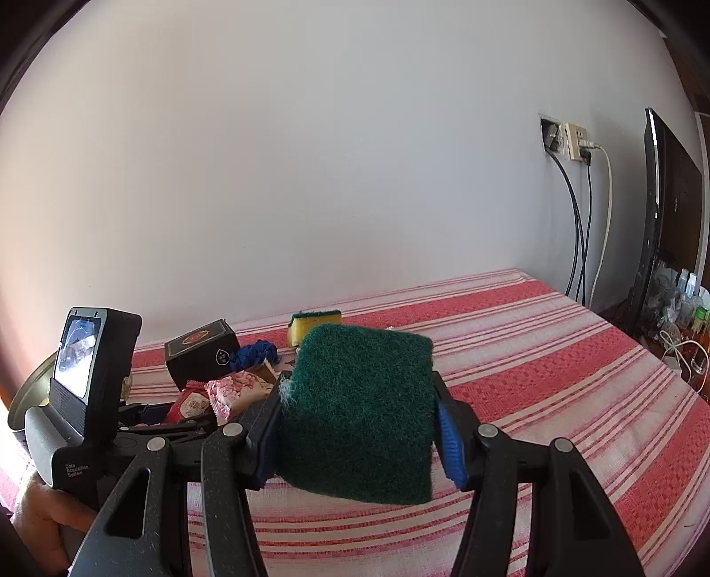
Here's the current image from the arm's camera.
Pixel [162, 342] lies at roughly 0.41 m from the camera.
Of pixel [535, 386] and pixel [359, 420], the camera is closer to pixel [359, 420].
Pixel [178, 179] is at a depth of 0.33 m.
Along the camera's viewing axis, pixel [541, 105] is 0.36 m out.
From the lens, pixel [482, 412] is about 0.21 m away.
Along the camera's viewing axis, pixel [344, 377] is 0.10 m out.
